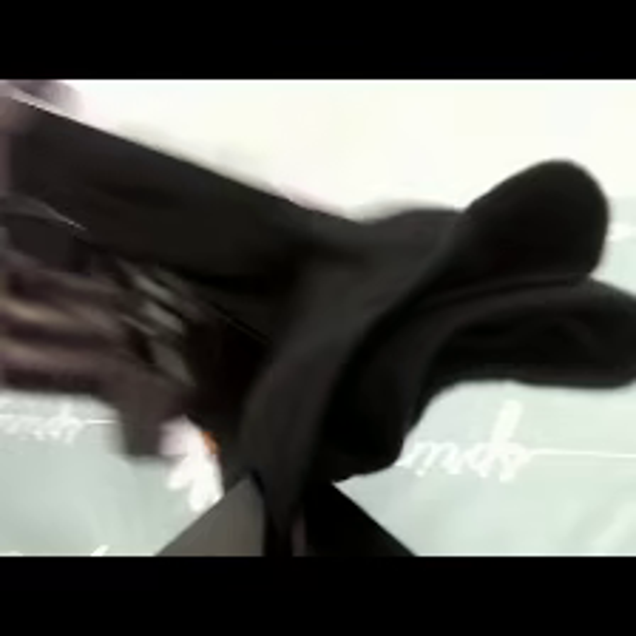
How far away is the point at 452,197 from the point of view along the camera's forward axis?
38.8 cm

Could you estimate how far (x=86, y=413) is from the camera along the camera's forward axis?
0.50 metres

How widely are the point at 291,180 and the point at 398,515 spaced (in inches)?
9.00

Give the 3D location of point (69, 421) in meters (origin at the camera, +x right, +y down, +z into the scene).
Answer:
(-0.162, 0.054, 0.511)

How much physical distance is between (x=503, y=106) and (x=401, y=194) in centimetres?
7.4

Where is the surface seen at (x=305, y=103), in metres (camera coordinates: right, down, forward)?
(0.019, -0.162, 0.423)

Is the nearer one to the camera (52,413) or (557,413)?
(557,413)

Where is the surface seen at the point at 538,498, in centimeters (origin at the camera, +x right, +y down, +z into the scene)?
(15.2, 8.4, 37.9)

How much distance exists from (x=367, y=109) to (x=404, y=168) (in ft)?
0.15

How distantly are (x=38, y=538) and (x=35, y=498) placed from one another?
3.2cm

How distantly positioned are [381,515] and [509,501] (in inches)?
3.11

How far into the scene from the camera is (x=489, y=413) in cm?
39.0

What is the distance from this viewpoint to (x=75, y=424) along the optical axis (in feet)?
1.67

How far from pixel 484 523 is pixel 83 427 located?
300mm

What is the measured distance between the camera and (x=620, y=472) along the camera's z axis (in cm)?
35.9

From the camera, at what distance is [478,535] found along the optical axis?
39.4cm

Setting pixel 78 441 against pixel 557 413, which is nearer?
pixel 557 413

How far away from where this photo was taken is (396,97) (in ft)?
1.31

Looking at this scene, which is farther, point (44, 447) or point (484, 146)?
point (44, 447)

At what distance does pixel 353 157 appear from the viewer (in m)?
0.41

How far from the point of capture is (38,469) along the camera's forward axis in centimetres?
52.6
